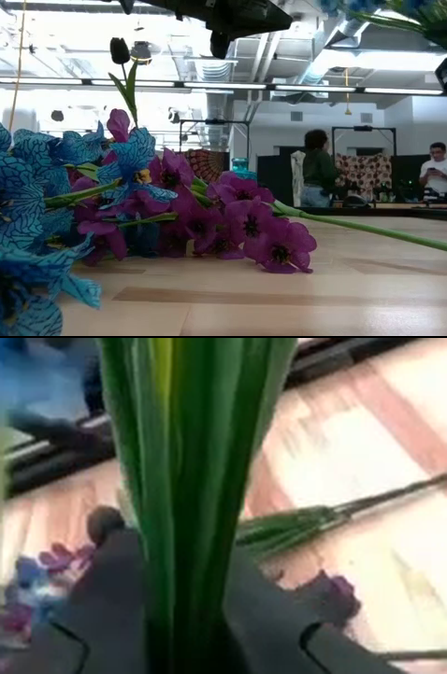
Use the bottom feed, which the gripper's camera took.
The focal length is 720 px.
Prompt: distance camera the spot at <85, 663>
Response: Around 6.5 centimeters.

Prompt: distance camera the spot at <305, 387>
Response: Around 79.5 centimeters.

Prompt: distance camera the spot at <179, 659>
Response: Around 8.6 centimeters.

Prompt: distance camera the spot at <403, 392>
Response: Around 70.6 centimeters.

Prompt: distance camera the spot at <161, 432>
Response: Around 8.3 centimeters.

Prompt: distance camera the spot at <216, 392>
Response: Around 8.2 centimeters.

